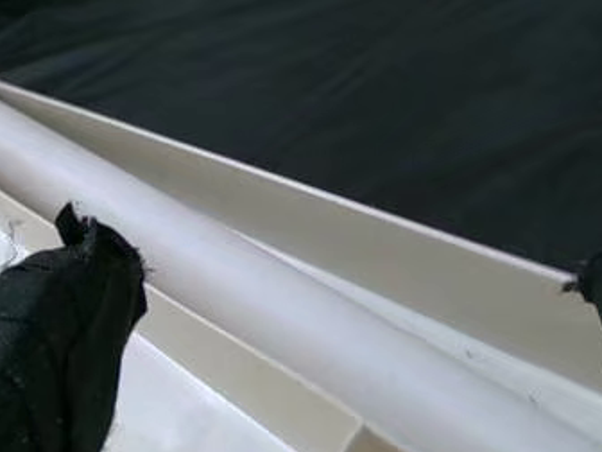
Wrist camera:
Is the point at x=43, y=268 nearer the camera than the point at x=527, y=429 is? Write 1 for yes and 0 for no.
1

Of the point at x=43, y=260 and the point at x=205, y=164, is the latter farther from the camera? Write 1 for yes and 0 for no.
1

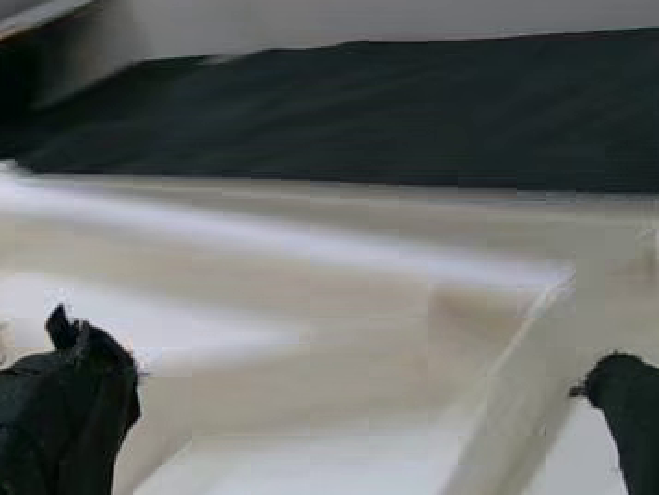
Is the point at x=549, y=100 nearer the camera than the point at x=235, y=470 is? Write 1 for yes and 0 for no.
0

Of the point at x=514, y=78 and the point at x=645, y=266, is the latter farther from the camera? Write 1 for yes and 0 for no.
0

